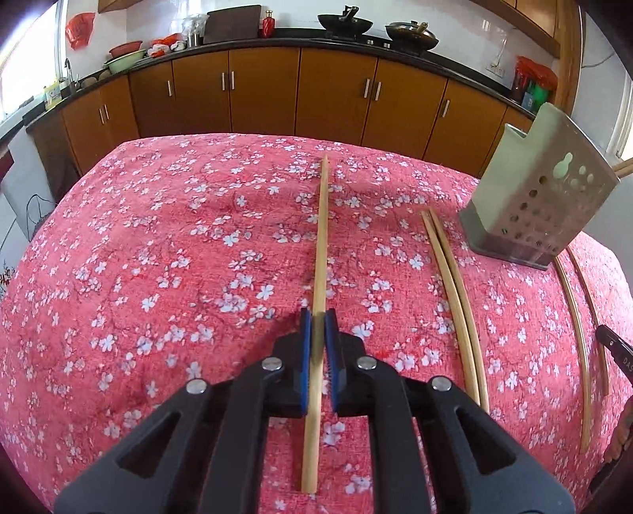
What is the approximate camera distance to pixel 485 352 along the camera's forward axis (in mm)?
115

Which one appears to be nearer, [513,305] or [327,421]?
[327,421]

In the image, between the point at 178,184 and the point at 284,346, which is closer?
the point at 284,346

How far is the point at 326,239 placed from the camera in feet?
0.514

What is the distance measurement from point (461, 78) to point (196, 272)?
1.358 meters

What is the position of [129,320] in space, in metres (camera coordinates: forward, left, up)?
(0.106, 0.106, -0.036)

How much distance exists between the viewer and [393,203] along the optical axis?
19.3 centimetres

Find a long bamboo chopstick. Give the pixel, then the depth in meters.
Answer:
(321, 236), 0.157 meters

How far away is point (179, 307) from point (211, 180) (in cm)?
12.0

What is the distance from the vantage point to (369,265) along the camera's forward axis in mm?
149

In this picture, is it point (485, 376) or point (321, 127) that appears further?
point (321, 127)

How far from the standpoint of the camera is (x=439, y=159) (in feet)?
3.849

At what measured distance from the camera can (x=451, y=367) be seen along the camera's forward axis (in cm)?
11.0

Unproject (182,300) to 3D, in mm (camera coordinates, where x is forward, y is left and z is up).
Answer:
(120, 74, -24)

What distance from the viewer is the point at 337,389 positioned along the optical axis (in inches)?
2.78

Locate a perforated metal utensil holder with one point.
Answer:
(537, 202)

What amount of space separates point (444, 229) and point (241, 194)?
16.6 cm

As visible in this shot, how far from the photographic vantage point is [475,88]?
31.35 inches

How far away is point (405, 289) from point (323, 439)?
9.7 centimetres
